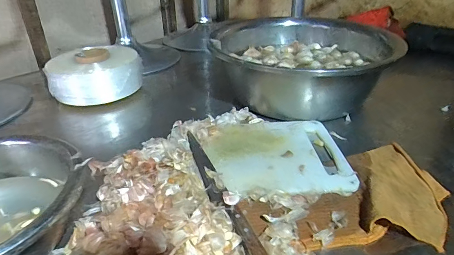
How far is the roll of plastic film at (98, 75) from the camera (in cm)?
89.0
